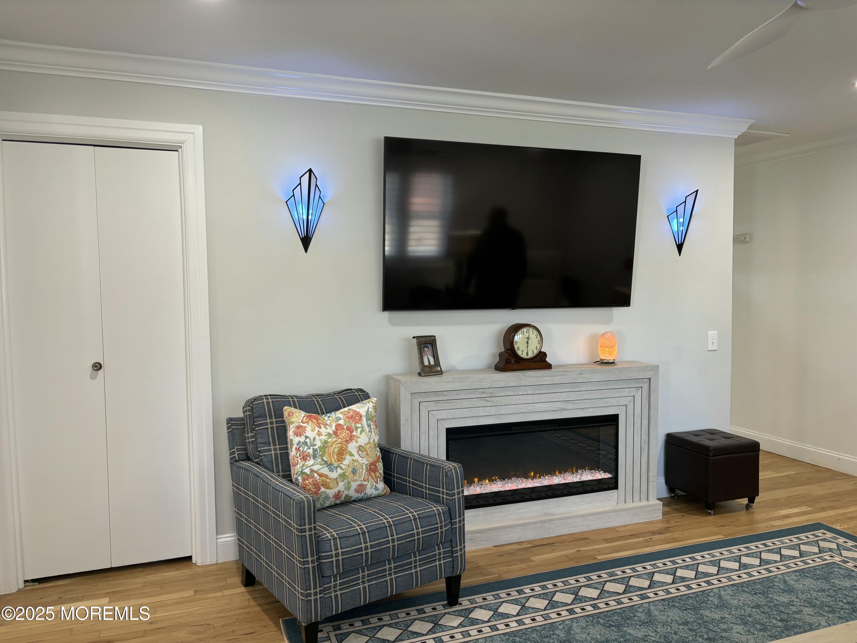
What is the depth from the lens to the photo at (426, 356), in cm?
349.5
